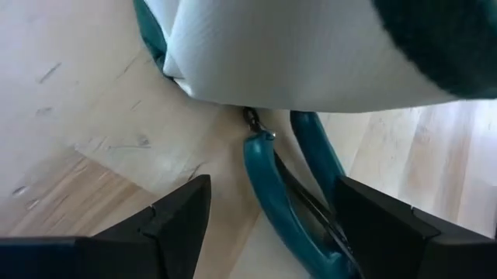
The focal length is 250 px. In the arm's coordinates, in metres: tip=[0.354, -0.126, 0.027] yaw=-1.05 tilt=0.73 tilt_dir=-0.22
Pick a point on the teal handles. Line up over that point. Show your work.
Teal handles: pixel (267, 186)
Going straight down, the gripper lands at: (271, 185)
Offset right in the image ≈ -0.001 m
Offset up in the image ≈ 0.000 m
Image right, in the arm's axes = (cos(yaw), sin(yaw)) = (cos(-1.05), sin(-1.05)) = (0.498, -0.867)
Image up, in the arm's axes = (-sin(yaw), cos(yaw)) = (0.867, 0.498)
Move = offset right · image right + offset up · image up = -0.001 · (0.498, -0.867) + 0.000 · (0.867, 0.498) = (0.000, 0.001) m
Target = tip + move = (0.354, -0.126) + (0.000, 0.001) = (0.354, -0.125) m
Length of the move = √(0.000² + 0.001²) = 0.001 m
Already lined up (within 0.02 m)? 0.001 < 0.02, so yes
